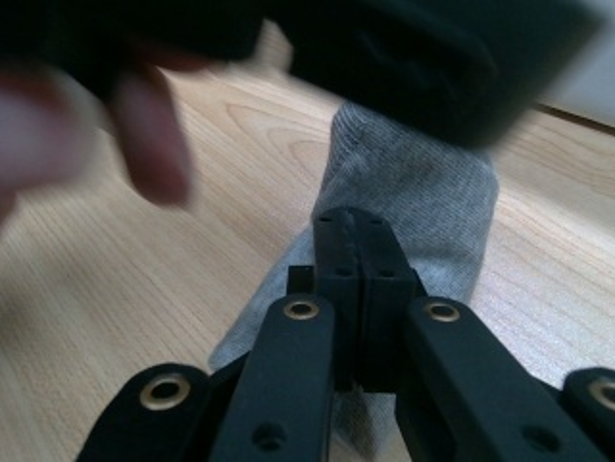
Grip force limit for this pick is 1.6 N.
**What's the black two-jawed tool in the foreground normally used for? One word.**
Gripping

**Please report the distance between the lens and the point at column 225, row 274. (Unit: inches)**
~5.5 in

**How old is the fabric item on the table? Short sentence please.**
I can't tell its age from a photo.

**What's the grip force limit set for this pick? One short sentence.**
The grip force limit is 1.6 N.

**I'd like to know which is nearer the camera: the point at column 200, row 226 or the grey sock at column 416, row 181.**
The grey sock at column 416, row 181

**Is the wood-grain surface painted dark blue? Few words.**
No, it's light tan.

